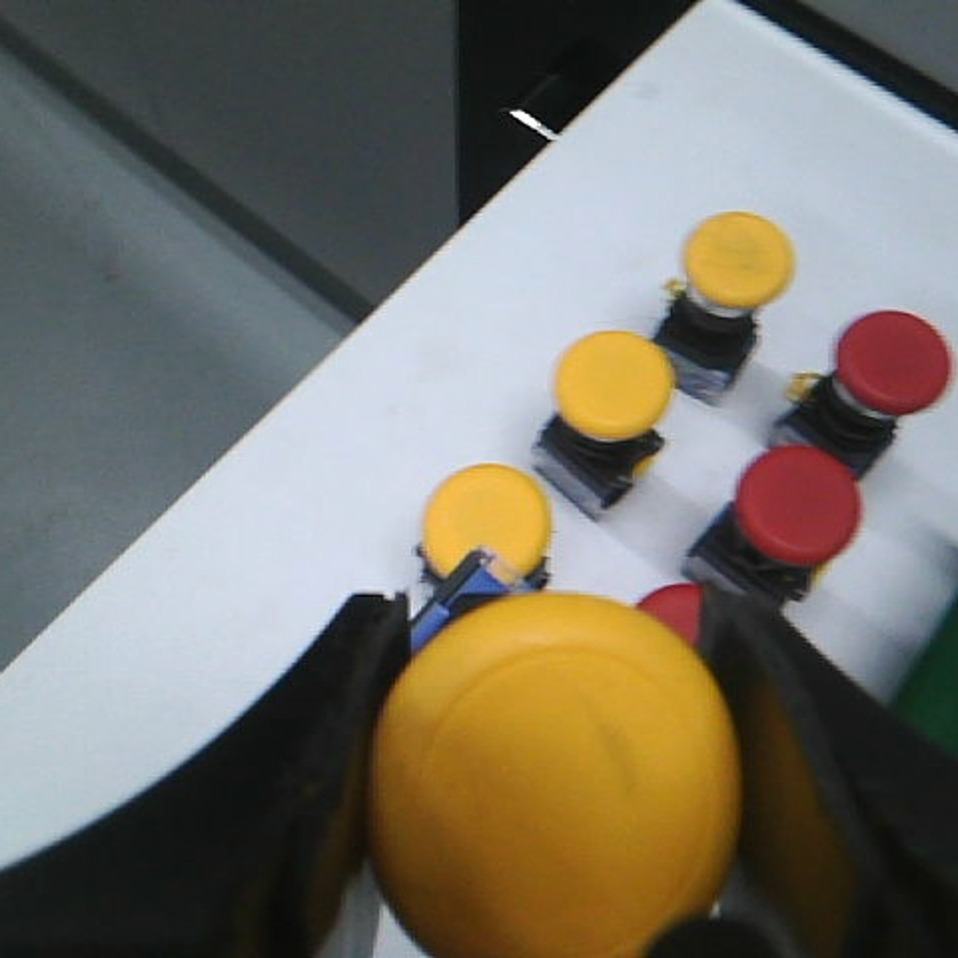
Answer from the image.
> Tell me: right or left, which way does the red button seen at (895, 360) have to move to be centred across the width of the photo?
left
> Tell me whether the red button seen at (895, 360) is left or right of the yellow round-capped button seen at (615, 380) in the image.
right
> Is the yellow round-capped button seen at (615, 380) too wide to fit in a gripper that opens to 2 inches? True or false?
false
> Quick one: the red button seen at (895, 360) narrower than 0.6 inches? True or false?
false
